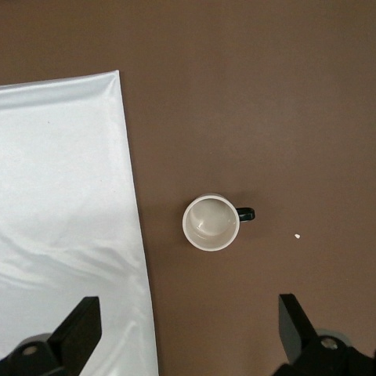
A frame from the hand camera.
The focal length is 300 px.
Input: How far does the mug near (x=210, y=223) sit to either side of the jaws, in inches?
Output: 0.6 in to the right
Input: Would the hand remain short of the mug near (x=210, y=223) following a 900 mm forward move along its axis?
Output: no
